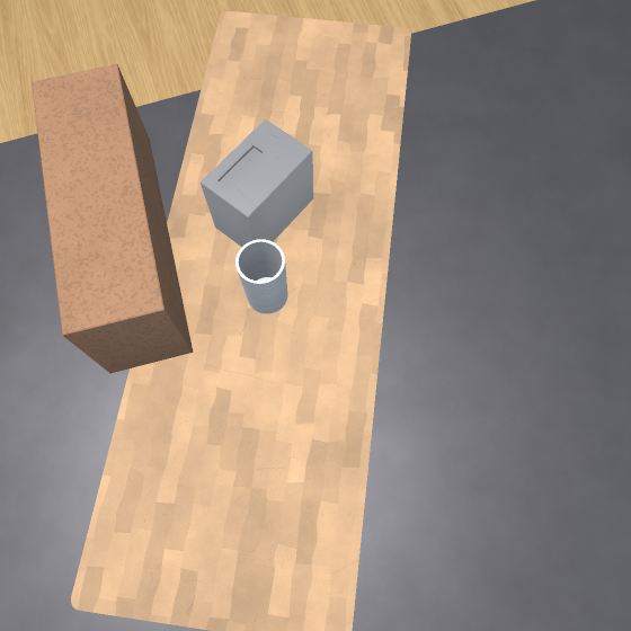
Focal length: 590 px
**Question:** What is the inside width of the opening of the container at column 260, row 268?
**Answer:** Approx. 34 mm

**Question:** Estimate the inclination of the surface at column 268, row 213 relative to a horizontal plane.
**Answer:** Approx. 90°

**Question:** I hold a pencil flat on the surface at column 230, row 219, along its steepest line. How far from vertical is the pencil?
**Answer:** Approx. 0°

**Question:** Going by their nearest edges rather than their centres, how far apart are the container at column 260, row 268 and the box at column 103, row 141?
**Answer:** Approx. 55 mm

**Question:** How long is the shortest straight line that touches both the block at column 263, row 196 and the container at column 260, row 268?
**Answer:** Approx. 18 mm

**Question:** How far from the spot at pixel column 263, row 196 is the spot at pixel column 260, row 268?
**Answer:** Approx. 66 mm

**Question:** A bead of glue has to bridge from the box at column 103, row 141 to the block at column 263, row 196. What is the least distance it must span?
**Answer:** Approx. 43 mm

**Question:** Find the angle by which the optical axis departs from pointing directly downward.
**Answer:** Approx. 21°

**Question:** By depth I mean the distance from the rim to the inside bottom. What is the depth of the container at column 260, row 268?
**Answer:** Approx. 64 mm

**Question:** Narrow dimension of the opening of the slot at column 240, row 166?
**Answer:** Approx. 11 mm

